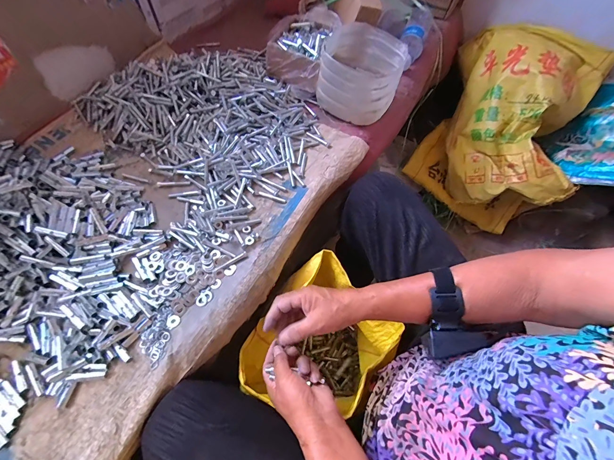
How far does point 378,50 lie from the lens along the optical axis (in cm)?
59.7

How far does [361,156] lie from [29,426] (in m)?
0.623

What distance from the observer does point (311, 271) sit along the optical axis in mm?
483

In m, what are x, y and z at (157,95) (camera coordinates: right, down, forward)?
(-0.291, -0.261, 0.560)

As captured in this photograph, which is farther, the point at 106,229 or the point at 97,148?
the point at 97,148

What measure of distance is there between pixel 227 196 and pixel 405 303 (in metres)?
0.339

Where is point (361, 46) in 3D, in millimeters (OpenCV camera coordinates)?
(115, -387, 607)

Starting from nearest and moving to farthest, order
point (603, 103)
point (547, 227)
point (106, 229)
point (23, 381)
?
point (23, 381), point (106, 229), point (603, 103), point (547, 227)

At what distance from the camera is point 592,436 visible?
7.25 inches

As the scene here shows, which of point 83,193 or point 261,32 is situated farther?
point 261,32

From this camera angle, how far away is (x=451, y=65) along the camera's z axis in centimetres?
87.2

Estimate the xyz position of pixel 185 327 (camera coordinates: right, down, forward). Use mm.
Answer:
(-166, 133, 392)

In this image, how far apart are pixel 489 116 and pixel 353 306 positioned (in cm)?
72.4

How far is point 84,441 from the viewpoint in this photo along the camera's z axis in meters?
0.332

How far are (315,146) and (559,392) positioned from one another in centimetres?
49.1

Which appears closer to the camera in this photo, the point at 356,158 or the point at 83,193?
the point at 83,193

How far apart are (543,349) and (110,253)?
0.544 metres

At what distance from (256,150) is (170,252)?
24.4cm

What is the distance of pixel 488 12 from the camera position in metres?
0.896

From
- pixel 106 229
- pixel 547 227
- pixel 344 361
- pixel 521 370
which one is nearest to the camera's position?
pixel 521 370

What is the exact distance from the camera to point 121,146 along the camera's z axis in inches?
21.38

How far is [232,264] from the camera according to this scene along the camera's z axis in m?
0.447

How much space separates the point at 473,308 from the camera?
0.343 metres
